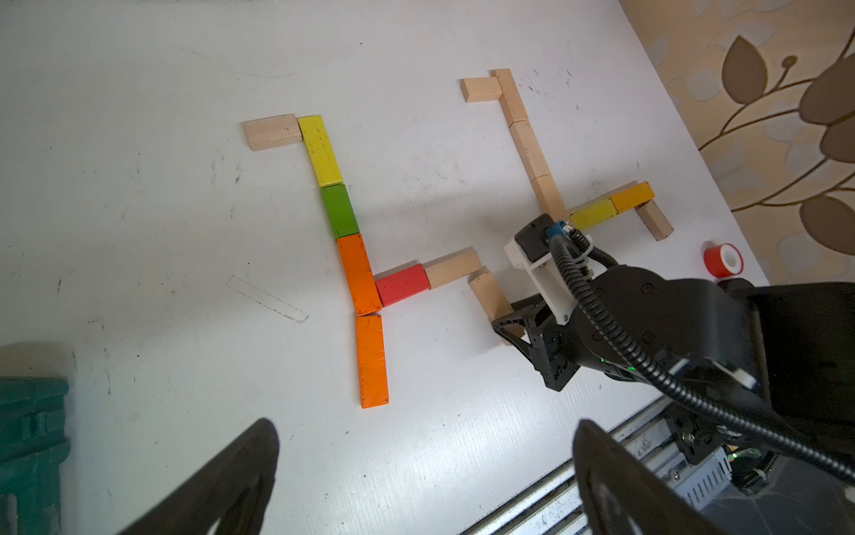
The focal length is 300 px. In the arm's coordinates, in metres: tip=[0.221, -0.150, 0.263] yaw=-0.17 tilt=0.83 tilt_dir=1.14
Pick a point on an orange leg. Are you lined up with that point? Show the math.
Orange leg: at (372, 362)
Where the gripper would land if lowered straight down: (364, 392)
Error right in the image ~ 0.007 m
Error up in the image ~ 0.028 m
Image right, in the arm's axes = (cos(yaw), sin(yaw)) = (cos(-0.17), sin(-0.17)) = (0.986, -0.169)
Image up, in the arm's axes = (-sin(yaw), cos(yaw)) = (0.169, 0.986)
Move = error right * image right + error up * image up = 0.007 * (0.986, -0.169) + 0.028 * (0.169, 0.986) = (0.012, 0.026) m
Goal = tip + move = (0.221, -0.150) + (0.012, 0.026) = (0.233, -0.124) m
Distance to move = sqrt(0.012**2 + 0.026**2) = 0.029 m
Lined up (within 0.02 m)? 0.029 >= 0.02, so no
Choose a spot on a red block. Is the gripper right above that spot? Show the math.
Red block: at (401, 284)
Where the gripper would land if lowered straight down: (364, 392)
Error right in the image ~ 0.036 m
Error up in the image ~ 0.110 m
Image right, in the arm's axes = (cos(yaw), sin(yaw)) = (cos(-0.17), sin(-0.17)) = (0.986, -0.169)
Image up, in the arm's axes = (-sin(yaw), cos(yaw)) = (0.169, 0.986)
Move = error right * image right + error up * image up = 0.036 * (0.986, -0.169) + 0.110 * (0.169, 0.986) = (0.054, 0.102) m
Goal = tip + move = (0.221, -0.150) + (0.054, 0.102) = (0.275, -0.048) m
Distance to move = sqrt(0.054**2 + 0.102**2) = 0.115 m
Lined up (within 0.02 m)? 0.115 >= 0.02, so no
